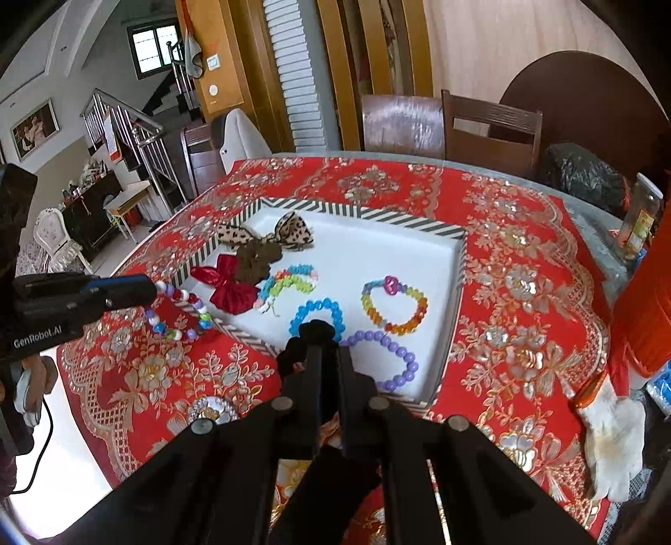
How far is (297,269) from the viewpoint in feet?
1.040

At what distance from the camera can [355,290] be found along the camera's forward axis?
0.287 m

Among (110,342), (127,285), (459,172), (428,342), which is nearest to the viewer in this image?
(127,285)

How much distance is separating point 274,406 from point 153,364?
270mm

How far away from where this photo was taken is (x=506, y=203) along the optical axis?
0.376 metres

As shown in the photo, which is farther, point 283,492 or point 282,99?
point 282,99

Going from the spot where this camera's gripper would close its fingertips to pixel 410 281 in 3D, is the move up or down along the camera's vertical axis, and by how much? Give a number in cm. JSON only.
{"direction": "up", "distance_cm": 4.2}

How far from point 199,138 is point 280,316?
1.183m

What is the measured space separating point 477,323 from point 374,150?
0.980 m

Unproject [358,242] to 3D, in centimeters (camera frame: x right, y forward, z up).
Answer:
(4.7, 34.4, 6.1)

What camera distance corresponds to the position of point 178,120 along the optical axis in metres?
2.608

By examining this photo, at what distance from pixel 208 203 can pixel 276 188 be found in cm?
17.8

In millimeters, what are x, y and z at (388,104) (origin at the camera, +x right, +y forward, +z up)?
(259, 813, 728)

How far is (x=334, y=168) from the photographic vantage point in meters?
0.555

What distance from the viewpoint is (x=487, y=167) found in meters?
0.716

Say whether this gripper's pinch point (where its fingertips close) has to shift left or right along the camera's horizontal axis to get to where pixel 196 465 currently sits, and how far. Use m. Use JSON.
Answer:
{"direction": "left", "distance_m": 0.035}

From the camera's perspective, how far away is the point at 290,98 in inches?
39.30

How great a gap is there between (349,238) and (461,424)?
0.309 meters

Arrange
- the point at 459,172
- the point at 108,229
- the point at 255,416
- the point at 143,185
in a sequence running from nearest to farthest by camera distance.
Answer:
the point at 255,416 < the point at 459,172 < the point at 143,185 < the point at 108,229

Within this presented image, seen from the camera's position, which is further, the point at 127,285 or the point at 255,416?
the point at 127,285

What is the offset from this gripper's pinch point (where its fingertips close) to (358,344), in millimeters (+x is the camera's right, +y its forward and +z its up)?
(31, 109, -18)

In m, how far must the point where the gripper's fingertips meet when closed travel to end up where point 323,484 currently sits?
0.097

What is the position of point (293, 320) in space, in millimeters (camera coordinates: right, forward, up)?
(-32, 267, -35)

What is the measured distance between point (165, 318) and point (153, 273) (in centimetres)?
13.9

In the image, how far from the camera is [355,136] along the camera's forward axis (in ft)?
3.395

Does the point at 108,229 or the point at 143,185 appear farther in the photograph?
the point at 108,229

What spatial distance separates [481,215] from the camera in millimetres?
358
